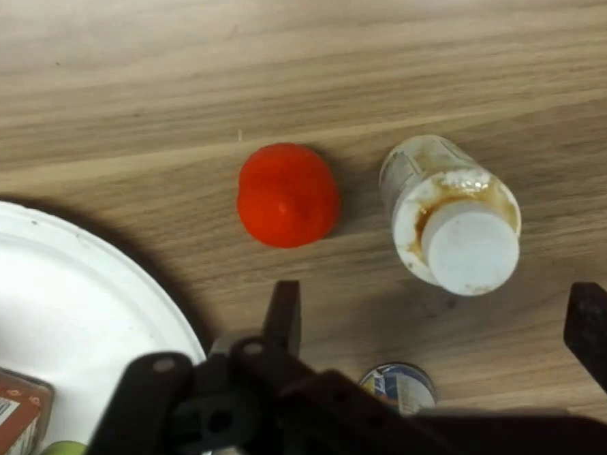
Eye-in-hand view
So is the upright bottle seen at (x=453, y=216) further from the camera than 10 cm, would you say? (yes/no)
Yes.
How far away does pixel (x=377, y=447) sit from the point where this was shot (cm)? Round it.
8 cm.
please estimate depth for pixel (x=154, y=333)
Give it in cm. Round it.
26 cm.
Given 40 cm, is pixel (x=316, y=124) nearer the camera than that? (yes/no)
Yes.
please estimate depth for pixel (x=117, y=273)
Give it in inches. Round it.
10 in.
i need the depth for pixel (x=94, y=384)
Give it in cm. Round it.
29 cm.
